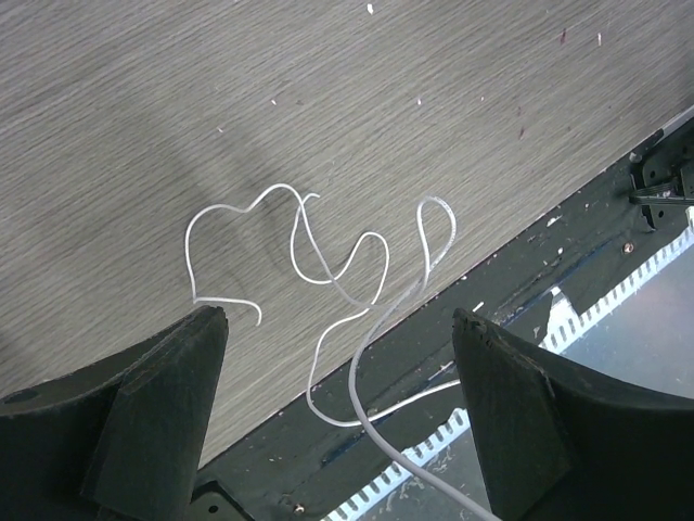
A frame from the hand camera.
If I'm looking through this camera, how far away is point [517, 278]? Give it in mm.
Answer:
343 millimetres, roughly.
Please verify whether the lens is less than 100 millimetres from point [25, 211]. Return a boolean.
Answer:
False
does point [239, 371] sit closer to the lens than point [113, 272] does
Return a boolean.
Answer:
False
